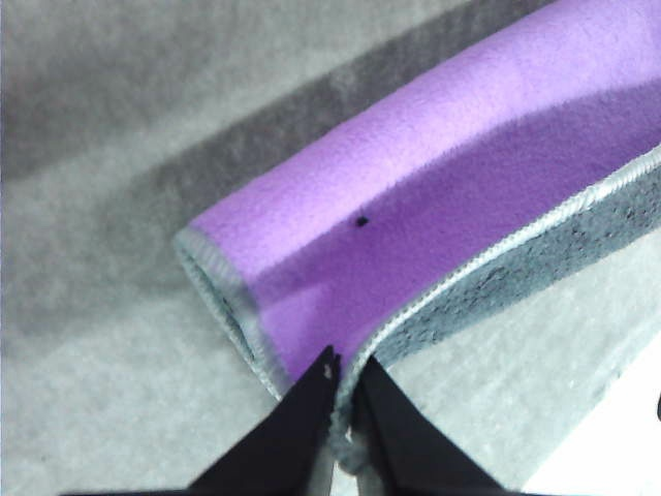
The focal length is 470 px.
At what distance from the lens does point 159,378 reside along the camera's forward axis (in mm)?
147

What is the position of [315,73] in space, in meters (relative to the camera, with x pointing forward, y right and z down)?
(0.147, -0.009, -0.054)

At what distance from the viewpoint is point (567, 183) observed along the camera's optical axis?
0.513 feet

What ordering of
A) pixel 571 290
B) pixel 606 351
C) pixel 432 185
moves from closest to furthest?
pixel 432 185
pixel 571 290
pixel 606 351

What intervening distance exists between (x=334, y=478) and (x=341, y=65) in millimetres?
171

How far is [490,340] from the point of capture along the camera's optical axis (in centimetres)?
25.1

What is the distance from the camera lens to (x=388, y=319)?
0.343ft

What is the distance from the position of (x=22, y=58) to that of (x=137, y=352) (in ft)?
0.270

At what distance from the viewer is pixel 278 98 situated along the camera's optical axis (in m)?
0.142

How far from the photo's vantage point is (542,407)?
0.308 meters

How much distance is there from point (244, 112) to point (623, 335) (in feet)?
1.101

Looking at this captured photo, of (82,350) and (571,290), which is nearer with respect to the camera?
(82,350)

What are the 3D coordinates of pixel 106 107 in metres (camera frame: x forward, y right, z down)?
(0.117, -0.059, -0.035)

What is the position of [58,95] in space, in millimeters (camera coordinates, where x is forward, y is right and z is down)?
(111, -67, -36)

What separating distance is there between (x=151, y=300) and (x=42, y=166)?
0.149ft

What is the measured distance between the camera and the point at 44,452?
0.133m

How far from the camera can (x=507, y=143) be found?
0.164 metres

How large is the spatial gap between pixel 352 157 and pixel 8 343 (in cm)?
10.8

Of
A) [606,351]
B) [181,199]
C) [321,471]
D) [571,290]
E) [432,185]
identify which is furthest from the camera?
[606,351]

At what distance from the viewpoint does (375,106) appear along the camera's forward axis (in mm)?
161

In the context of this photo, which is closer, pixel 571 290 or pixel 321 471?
pixel 321 471

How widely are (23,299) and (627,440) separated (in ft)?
1.561

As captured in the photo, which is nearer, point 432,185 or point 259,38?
point 259,38
